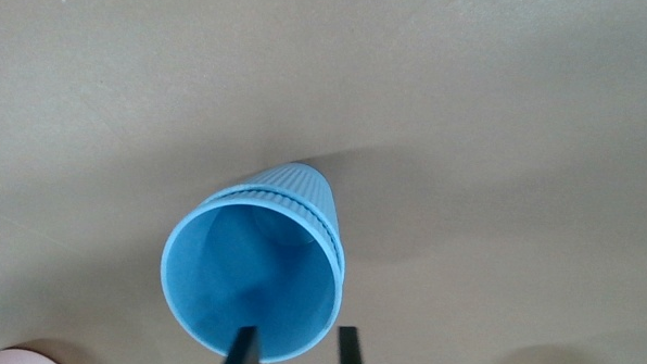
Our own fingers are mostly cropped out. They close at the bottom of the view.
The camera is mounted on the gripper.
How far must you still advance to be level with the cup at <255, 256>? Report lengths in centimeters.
9.5 centimeters.
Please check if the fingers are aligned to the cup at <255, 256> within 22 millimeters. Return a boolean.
False
